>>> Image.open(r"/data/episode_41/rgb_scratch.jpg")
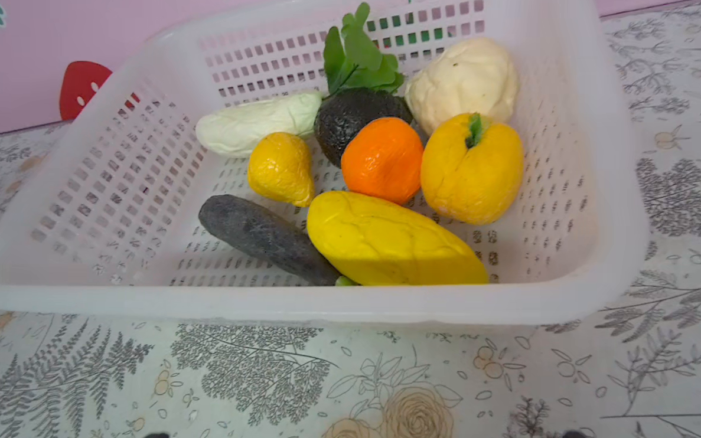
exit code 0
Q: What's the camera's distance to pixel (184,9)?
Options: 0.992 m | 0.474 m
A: 0.474 m
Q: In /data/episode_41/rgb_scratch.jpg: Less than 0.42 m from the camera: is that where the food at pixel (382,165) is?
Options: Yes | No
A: Yes
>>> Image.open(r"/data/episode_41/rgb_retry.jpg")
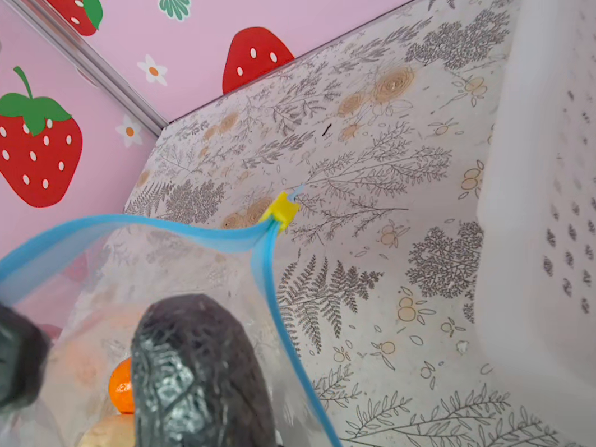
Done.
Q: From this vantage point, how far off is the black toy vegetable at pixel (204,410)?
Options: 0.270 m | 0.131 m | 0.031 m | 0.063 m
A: 0.063 m
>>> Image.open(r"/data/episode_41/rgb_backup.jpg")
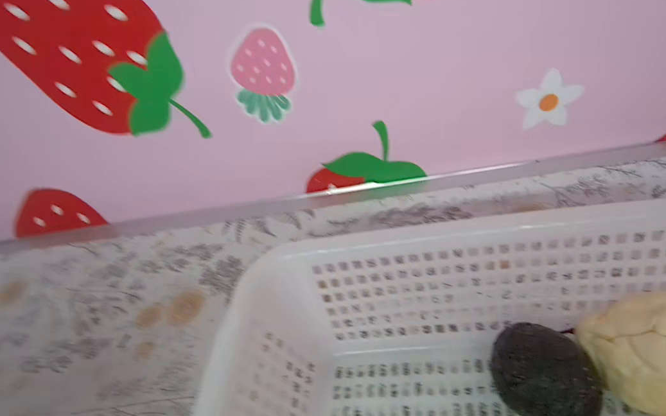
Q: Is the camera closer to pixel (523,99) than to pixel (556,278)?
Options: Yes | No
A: No
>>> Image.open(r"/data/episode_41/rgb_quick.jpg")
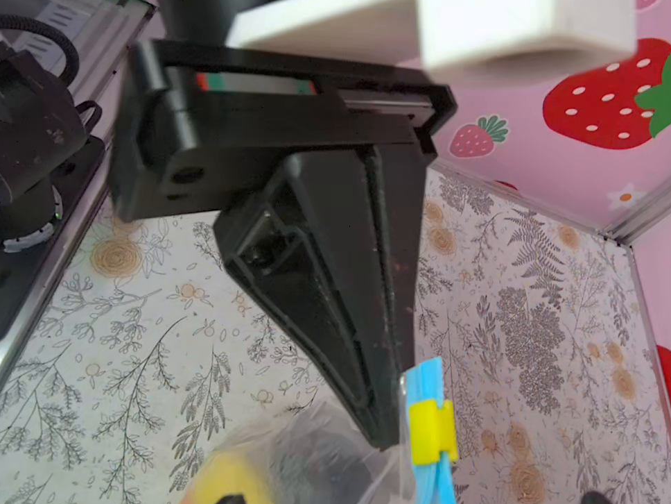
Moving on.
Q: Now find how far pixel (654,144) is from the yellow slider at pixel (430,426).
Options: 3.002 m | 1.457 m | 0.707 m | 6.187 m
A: 0.707 m
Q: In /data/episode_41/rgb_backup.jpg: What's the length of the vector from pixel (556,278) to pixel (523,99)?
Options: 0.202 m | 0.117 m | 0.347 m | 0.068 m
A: 0.202 m
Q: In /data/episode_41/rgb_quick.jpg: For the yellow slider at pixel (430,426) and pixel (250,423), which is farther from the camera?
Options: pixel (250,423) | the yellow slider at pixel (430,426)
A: pixel (250,423)
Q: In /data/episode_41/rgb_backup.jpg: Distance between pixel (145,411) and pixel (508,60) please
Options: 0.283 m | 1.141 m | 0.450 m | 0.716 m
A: 0.450 m
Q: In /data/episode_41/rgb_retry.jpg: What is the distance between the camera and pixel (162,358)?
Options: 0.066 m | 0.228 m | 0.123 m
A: 0.066 m
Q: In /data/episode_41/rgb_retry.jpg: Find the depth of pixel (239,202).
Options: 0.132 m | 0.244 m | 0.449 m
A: 0.449 m
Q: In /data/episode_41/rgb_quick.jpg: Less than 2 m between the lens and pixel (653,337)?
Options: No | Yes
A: Yes
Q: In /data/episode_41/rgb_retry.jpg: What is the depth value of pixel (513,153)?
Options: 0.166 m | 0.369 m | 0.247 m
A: 0.166 m
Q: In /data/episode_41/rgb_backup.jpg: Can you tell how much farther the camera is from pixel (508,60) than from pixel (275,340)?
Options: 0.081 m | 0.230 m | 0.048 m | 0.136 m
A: 0.081 m
